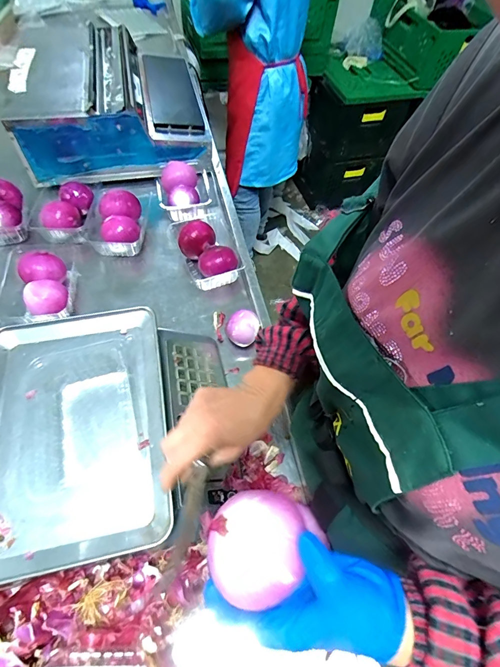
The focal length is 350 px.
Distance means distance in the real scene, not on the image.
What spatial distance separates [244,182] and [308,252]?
1138mm

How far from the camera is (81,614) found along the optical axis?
384 millimetres

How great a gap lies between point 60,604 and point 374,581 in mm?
363

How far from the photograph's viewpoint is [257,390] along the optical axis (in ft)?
1.213

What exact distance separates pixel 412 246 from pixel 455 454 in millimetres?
125

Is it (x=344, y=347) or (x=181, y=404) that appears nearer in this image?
(x=344, y=347)

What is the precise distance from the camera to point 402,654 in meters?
0.243

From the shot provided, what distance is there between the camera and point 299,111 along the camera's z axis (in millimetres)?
1263

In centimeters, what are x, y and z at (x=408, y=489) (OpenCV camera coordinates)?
(9.5, 9.4, 21.0)

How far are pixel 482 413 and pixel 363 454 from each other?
114mm

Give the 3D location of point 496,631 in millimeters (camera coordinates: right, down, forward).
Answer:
(168, 203, 237)

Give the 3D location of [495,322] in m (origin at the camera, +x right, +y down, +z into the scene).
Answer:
(0.124, -0.006, 0.176)

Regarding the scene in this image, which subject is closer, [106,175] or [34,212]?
[34,212]

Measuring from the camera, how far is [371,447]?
9.60 inches

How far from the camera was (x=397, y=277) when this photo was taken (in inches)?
9.03

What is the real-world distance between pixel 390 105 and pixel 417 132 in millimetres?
1929

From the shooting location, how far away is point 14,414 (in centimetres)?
46.6

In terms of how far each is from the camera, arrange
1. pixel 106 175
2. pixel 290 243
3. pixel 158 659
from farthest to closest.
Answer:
pixel 290 243 > pixel 106 175 > pixel 158 659

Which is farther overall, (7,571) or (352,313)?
(7,571)

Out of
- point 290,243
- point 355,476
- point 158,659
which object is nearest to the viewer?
point 355,476

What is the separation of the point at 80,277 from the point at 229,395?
0.520 meters

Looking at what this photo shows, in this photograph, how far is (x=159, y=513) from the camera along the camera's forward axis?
0.399 meters

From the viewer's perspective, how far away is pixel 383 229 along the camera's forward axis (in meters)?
0.264
